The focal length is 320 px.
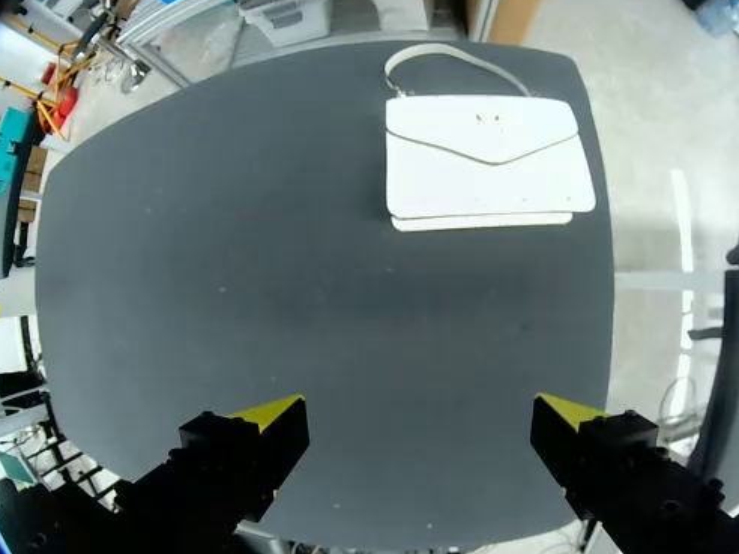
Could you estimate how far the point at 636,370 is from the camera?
2.870 ft

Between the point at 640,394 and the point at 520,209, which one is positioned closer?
the point at 520,209

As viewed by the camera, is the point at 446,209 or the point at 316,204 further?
the point at 316,204

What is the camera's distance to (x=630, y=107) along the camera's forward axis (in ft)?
2.876

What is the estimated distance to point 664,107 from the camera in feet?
2.765

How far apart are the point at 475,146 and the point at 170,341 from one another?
1.442 feet

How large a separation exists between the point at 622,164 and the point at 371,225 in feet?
3.852

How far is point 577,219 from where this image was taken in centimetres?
29.7

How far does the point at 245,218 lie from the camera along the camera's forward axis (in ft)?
1.169

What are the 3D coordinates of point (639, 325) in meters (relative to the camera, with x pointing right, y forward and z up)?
(1.014, 0.880, -0.185)

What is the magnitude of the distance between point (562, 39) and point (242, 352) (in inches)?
64.00

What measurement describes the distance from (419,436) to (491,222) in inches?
9.64

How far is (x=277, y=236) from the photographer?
0.349 m

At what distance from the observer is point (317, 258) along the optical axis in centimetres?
34.1

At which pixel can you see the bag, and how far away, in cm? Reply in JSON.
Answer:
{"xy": [485, 161], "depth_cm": 25.5}

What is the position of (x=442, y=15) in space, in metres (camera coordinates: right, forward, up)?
(0.241, 0.940, 1.061)

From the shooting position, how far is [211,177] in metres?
0.367

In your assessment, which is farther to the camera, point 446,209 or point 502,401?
point 502,401
